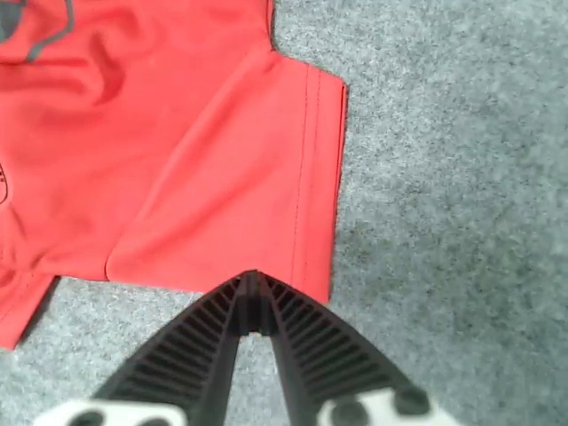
Judging by eye, pixel (256, 169) is 0.189 meters from the camera.
From pixel (314, 107) to pixel (256, 169) it is 0.040 meters.
The camera is separated from pixel (453, 40) by 0.188 meters.
The camera sees pixel (411, 139) at a depth of 0.187 meters.
The distance between the lens and pixel (336, 232) is 0.187 meters.
Pixel (515, 287) is at a depth of 0.180 meters.
Seen from the camera, pixel (314, 107) lies at a depth of 0.187 meters.
The camera sees pixel (122, 206) at a depth of 0.193 meters.
